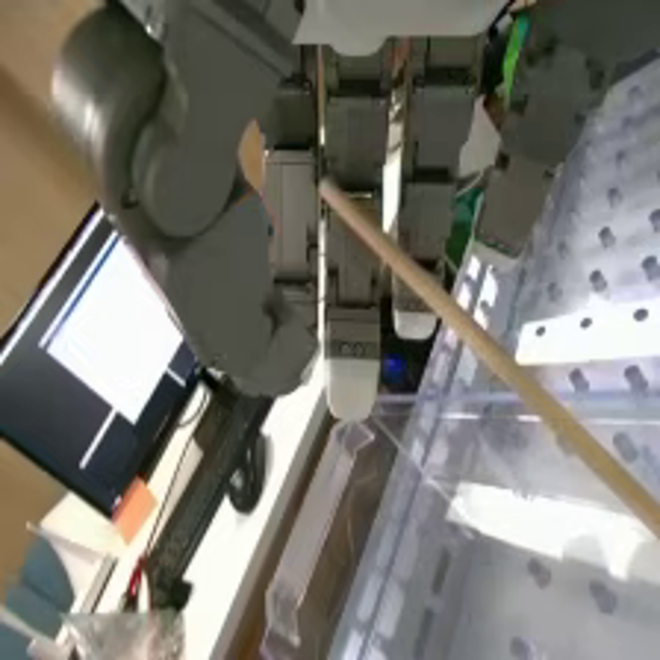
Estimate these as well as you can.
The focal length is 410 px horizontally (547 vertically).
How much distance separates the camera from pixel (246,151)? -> 103.3 in
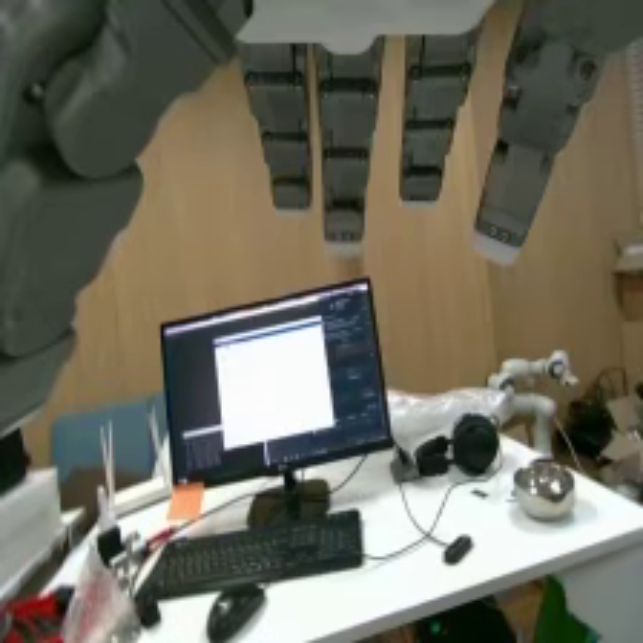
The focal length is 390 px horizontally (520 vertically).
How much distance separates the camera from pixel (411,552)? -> 29.4 in
